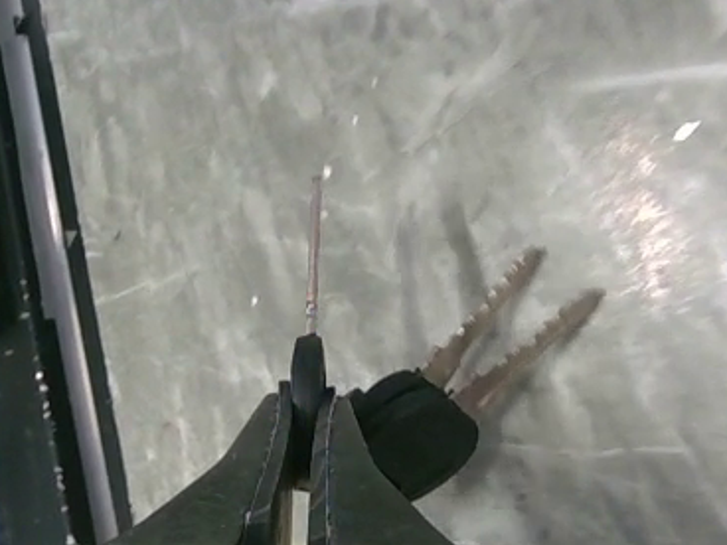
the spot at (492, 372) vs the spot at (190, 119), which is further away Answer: the spot at (190, 119)
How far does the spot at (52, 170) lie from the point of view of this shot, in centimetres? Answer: 30.1 centimeters
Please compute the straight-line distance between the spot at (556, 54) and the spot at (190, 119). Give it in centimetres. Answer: 11.9 centimeters
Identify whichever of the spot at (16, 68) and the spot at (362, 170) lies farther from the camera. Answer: the spot at (16, 68)
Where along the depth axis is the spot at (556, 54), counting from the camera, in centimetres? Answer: 16.6 centimeters
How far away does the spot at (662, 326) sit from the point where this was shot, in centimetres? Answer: 15.2 centimeters
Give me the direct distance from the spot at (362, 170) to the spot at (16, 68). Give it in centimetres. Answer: 19.6 centimeters
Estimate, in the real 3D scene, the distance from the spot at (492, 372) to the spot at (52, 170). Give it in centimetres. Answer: 20.6 centimeters
